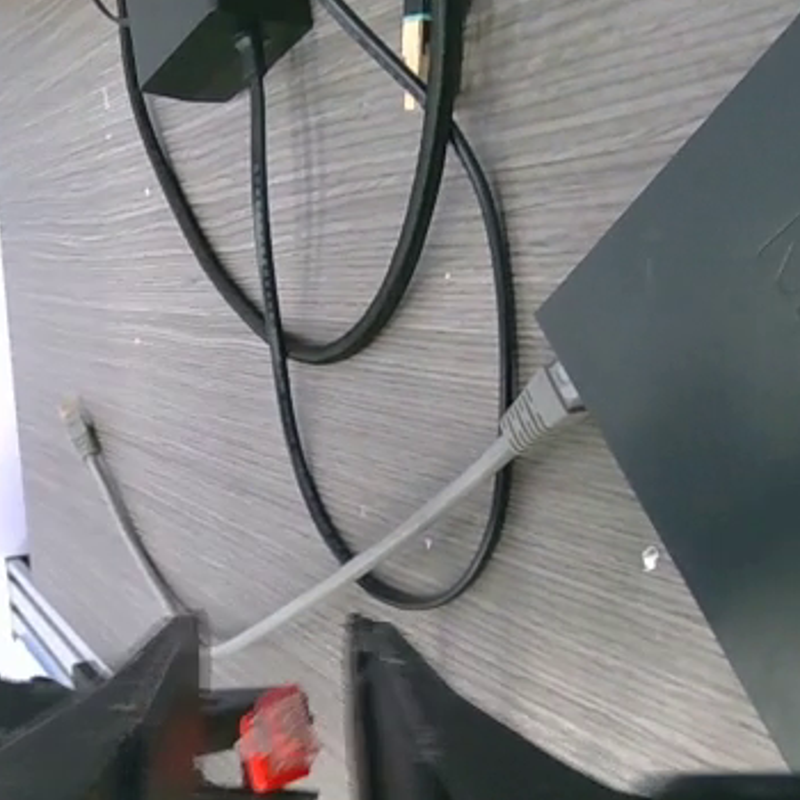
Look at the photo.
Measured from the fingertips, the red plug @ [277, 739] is 0.6 inches away.
